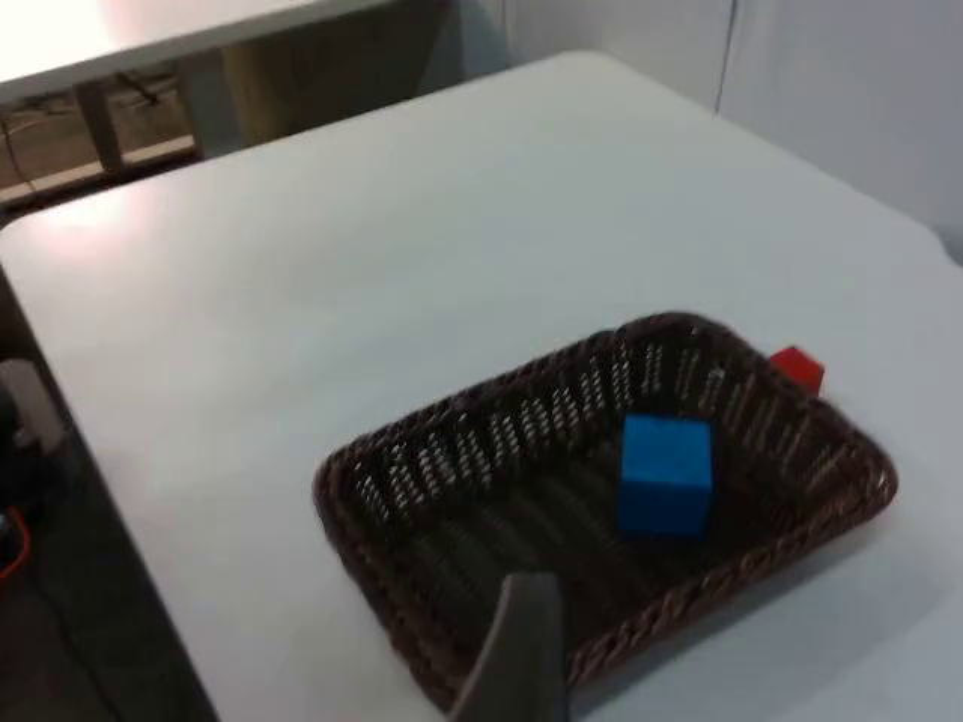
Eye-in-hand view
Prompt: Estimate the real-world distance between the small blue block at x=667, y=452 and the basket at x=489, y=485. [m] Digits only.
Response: 0.116

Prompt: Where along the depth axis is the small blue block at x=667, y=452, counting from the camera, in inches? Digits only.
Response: 20.5

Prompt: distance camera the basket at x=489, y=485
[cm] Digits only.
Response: 57.4

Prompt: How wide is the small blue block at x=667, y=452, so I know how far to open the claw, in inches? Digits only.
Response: 1.9

